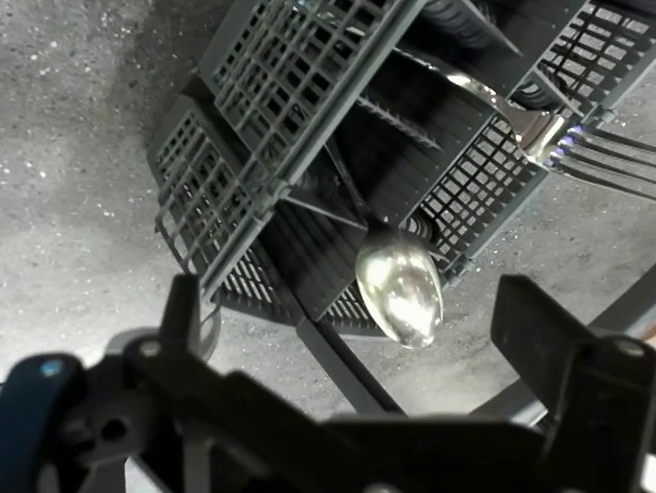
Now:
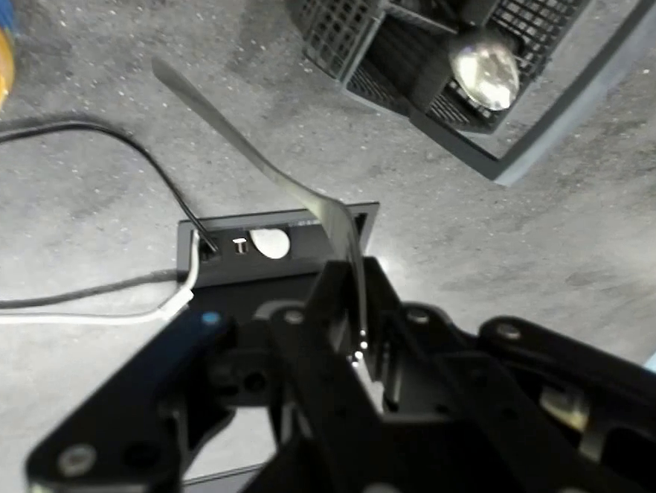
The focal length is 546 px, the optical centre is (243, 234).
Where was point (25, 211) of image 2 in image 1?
out of view
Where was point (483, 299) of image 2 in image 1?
hidden
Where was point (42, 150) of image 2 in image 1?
out of view
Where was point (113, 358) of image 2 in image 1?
out of view
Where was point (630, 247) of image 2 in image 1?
hidden
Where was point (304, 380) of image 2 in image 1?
on the gripper
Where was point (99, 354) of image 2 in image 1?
out of view
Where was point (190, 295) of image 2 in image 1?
out of view
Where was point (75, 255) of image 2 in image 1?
out of view
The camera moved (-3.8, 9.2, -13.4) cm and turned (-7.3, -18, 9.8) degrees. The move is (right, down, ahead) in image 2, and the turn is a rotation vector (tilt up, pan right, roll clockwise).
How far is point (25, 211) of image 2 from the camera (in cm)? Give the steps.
Match in image 1: out of view, so can't triangulate
Depth by eye ≈ 48.9 cm
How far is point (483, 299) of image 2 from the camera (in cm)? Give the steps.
Match in image 1: hidden, so can't triangulate
Depth by eye ≈ 81.3 cm
